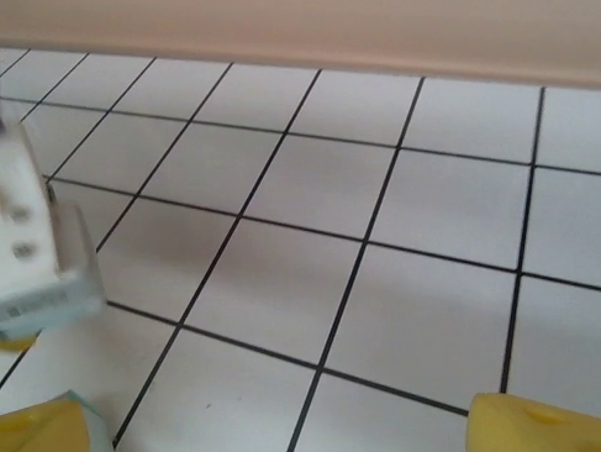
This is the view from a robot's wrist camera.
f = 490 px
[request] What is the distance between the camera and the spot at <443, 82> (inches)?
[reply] It's 17.9in away.
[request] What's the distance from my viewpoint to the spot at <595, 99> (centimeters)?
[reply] Depth: 41.4cm.
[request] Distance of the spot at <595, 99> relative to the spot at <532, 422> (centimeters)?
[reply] Roughly 41.3cm.
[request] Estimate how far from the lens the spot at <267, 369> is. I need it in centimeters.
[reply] That's 29.5cm.
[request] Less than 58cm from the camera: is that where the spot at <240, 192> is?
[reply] Yes.
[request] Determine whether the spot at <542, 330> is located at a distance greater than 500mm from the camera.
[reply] No.
